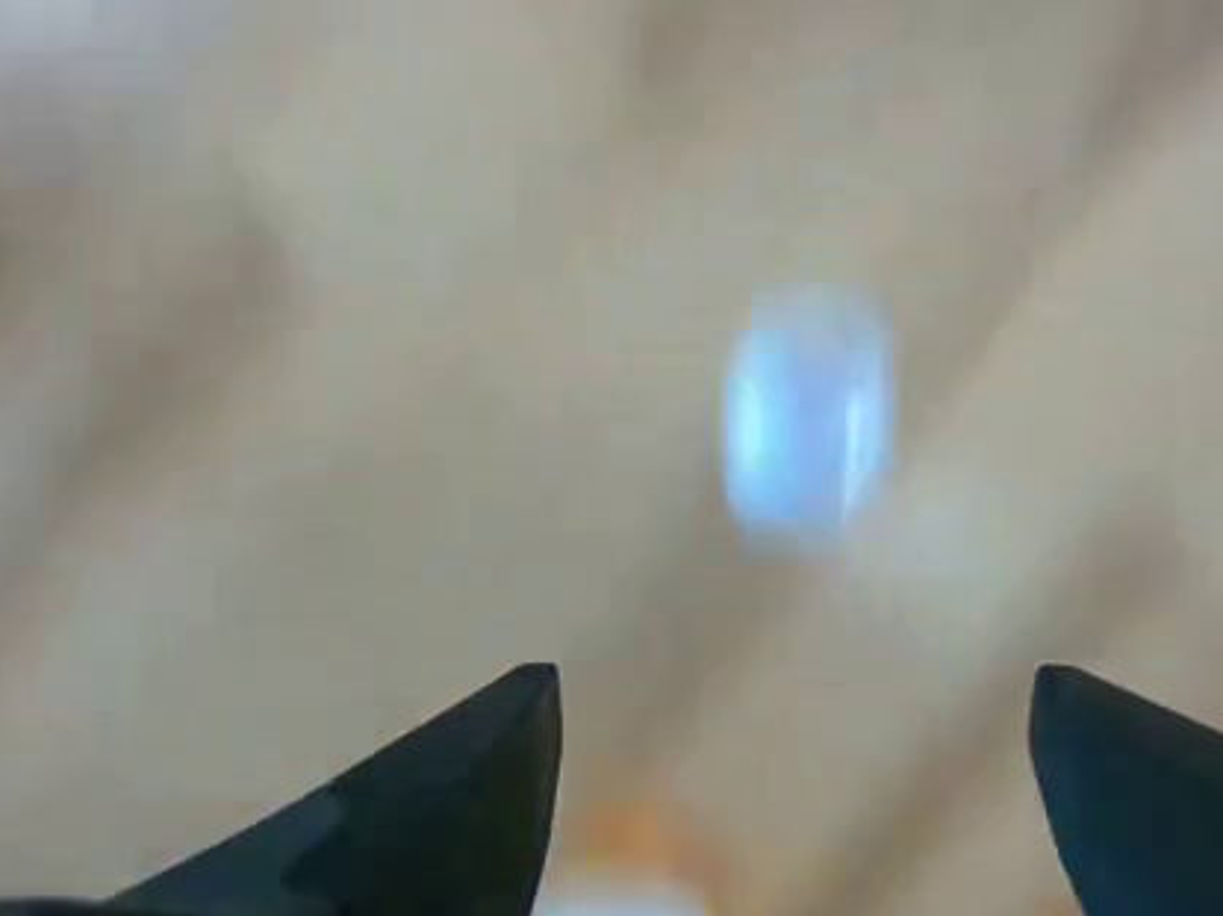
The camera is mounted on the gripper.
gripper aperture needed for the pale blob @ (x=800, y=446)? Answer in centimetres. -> Around 4.2 centimetres, I'd say.
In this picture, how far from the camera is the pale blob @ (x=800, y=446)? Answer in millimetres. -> Approximately 237 millimetres.
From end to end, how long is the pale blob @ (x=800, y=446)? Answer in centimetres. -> That's around 6.3 centimetres.
